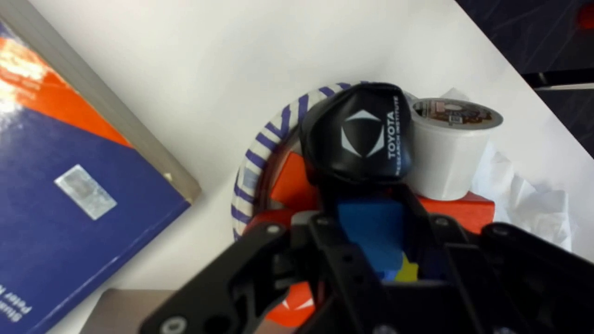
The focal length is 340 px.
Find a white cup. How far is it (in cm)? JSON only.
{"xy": [455, 123], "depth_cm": 16.8}
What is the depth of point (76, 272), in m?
0.172
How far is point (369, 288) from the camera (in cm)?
8.5
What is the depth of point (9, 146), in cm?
15.4
